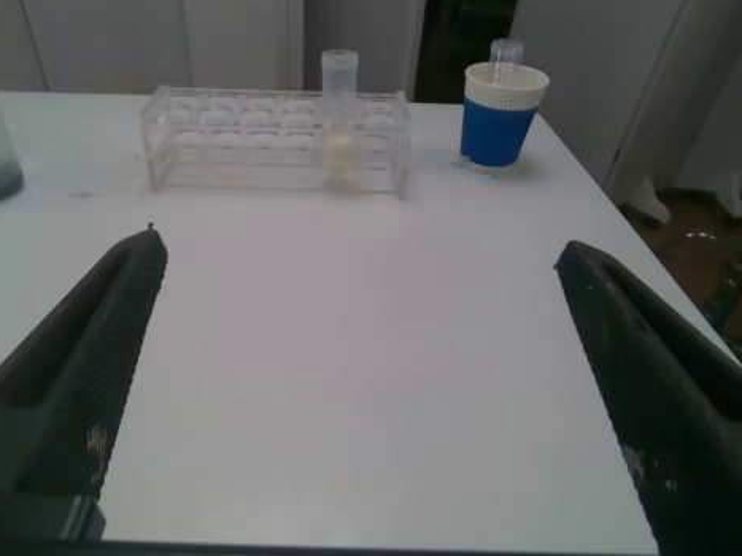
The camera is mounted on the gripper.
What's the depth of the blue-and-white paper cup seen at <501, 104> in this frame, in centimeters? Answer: It's 47.7 centimeters away.
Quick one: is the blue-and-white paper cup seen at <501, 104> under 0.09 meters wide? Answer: Yes.
